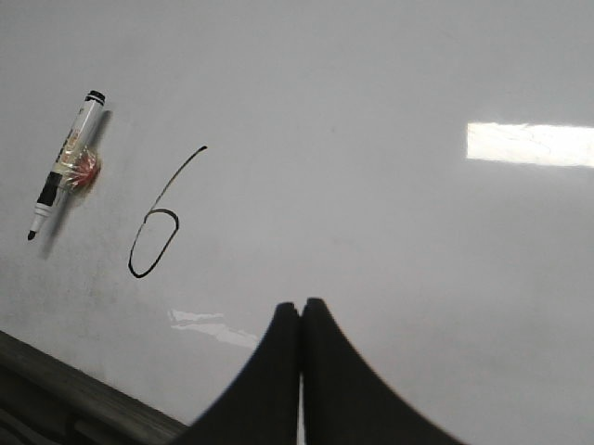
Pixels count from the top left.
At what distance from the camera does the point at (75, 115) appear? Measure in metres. 0.440
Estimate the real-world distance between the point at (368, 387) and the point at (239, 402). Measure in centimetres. 2.1
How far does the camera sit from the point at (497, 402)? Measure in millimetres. 214
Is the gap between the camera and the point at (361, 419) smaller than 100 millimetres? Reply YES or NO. YES
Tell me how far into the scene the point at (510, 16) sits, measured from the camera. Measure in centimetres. 27.8
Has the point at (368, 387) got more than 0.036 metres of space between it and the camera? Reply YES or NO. YES
